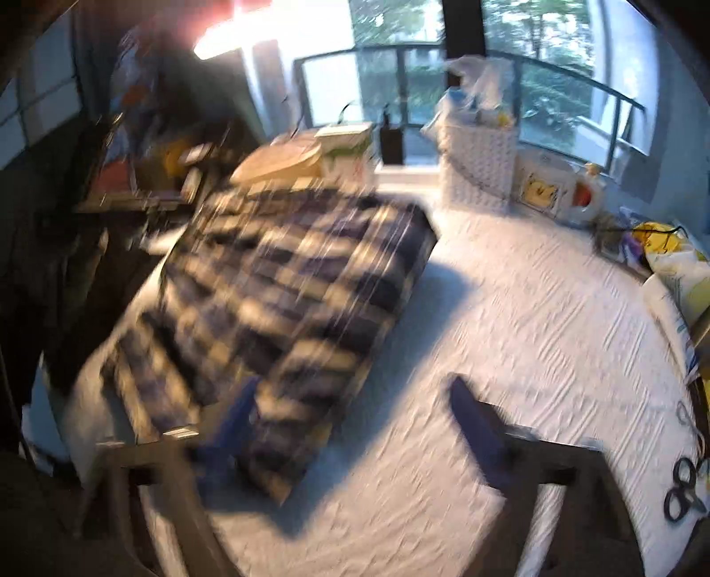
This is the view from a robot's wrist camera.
[request] From this vantage point, how far off is pixel (380,410) (inches)?
[reply] 6.3
[request] Say the depth of pixel (418,469). (Unit: inches)
[reply] 5.2
[request] Determine the additional camera distance of pixel (259,124) over pixel (285,176). (Unit: inches)
[reply] 2.2
[request] Which is closest to the camera between pixel (346,85) and pixel (540,133)?
[reply] pixel (540,133)
